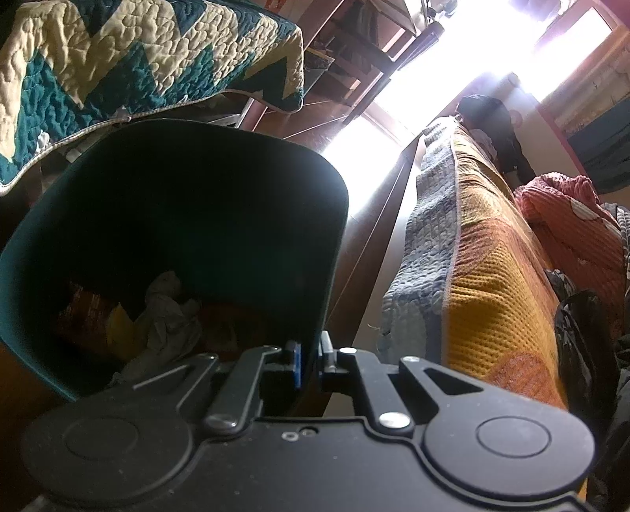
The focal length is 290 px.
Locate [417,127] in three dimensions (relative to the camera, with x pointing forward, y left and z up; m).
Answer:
(1.520, -0.641, 0.848)

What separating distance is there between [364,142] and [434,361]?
1318mm

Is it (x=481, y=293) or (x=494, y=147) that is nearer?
(x=481, y=293)

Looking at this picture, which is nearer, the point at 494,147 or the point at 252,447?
the point at 252,447

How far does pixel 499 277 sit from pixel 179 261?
0.308 metres

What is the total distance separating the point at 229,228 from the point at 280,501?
0.793ft

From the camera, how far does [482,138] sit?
39.20 inches

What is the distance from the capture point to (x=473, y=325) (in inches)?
7.80

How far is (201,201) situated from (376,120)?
1700 mm

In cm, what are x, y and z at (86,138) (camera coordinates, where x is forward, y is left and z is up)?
(31.5, 33.7, 19.8)

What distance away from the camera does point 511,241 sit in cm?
26.5

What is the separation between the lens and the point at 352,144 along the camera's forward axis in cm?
121.3

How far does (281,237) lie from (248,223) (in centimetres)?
3.3

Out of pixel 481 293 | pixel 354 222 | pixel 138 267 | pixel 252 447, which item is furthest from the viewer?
pixel 354 222

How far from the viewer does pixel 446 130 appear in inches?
35.08

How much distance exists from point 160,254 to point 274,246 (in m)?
0.128

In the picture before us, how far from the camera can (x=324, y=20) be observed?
522 mm

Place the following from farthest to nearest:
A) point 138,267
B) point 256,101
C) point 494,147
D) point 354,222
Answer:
point 494,147, point 354,222, point 256,101, point 138,267

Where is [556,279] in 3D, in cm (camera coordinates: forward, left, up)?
(35.2, -40.1, -1.6)

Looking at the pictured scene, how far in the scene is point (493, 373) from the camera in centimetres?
15.5

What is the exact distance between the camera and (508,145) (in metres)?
1.063

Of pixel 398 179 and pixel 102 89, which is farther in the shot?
pixel 398 179

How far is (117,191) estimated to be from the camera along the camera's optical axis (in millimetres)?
208
